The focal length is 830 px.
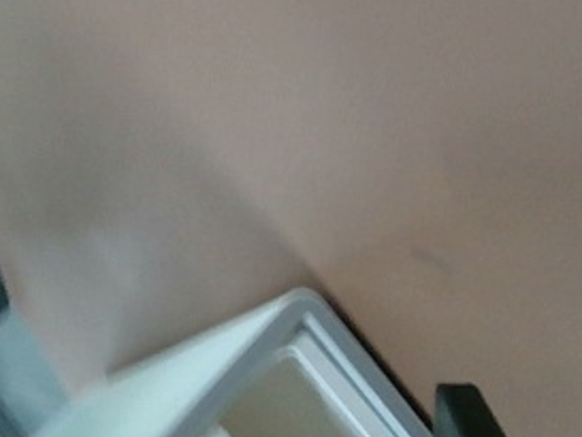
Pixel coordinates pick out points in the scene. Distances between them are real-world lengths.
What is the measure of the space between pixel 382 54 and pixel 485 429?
0.194 meters

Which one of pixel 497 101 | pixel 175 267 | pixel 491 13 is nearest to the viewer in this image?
pixel 491 13

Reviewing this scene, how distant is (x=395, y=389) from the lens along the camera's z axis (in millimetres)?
436

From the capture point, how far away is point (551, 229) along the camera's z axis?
30.7cm

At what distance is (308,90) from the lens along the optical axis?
0.345 meters

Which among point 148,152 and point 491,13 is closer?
point 491,13

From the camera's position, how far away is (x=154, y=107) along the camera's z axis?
0.427 metres

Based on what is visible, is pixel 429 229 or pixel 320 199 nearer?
pixel 429 229

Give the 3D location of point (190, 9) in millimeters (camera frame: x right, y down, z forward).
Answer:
(-45, -94, 363)

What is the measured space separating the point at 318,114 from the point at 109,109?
0.515ft

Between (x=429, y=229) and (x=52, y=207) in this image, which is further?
(x=52, y=207)

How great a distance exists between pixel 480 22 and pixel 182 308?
323mm

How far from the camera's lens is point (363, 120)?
33.5 cm

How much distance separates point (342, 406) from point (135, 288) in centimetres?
20.2

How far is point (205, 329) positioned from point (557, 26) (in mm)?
340

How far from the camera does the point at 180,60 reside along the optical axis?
390 mm

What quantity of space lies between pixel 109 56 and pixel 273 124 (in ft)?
0.366

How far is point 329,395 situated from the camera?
1.403ft

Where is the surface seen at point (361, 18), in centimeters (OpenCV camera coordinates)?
(2.6, -7.5, 30.4)

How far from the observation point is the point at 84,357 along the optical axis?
71.8 centimetres

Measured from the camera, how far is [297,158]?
1.239 ft

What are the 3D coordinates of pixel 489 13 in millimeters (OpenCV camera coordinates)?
(65, -67, 268)

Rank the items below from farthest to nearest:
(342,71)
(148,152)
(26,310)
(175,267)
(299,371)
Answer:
(26,310) → (175,267) → (148,152) → (299,371) → (342,71)
